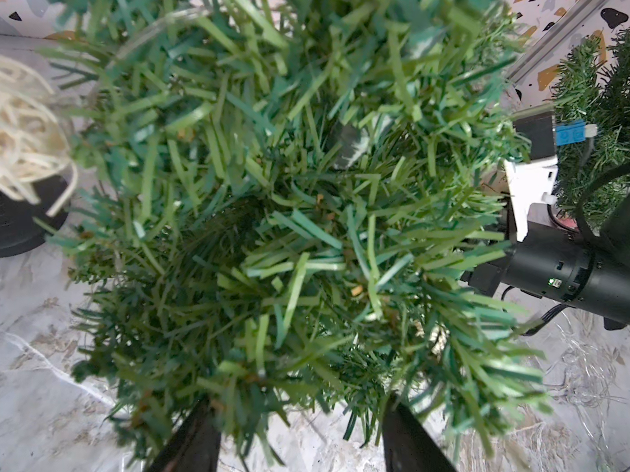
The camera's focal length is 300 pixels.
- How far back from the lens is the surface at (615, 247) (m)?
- Roughly 0.224 m.
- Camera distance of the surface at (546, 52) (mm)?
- That's 716 mm.
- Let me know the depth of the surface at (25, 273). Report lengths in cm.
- Maybe 29.9 cm.
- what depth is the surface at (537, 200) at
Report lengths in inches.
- About 9.4 in.
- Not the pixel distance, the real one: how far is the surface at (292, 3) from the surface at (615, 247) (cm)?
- They're about 27.4 cm apart.
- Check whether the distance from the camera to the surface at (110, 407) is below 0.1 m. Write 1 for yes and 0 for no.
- 0
